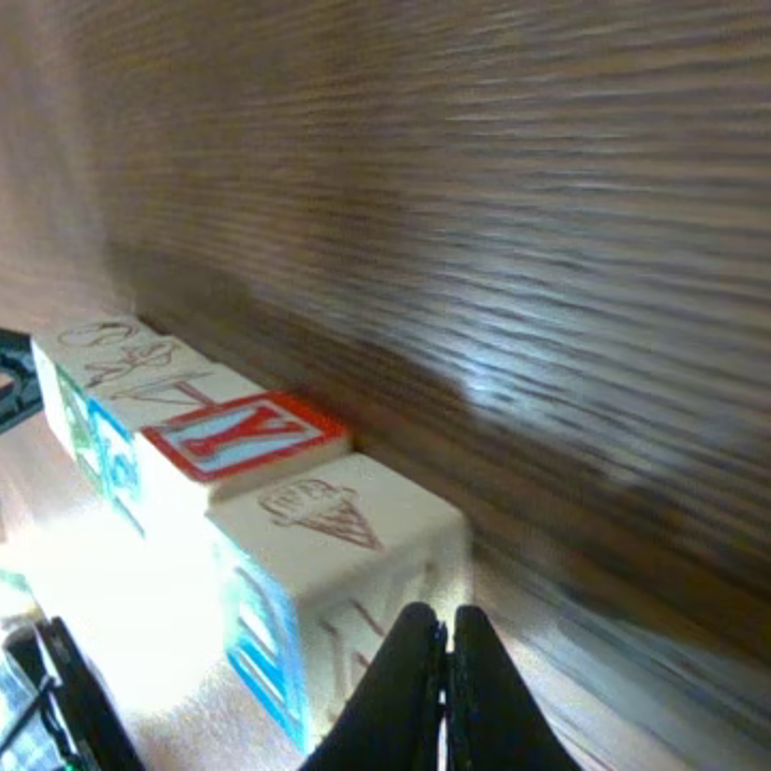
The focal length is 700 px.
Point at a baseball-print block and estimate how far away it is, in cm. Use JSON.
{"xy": [253, 440], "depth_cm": 12.3}
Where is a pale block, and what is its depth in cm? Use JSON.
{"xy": [343, 545], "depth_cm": 9.8}
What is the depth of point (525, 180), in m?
0.081
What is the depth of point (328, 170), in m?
0.112
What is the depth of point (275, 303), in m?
0.138
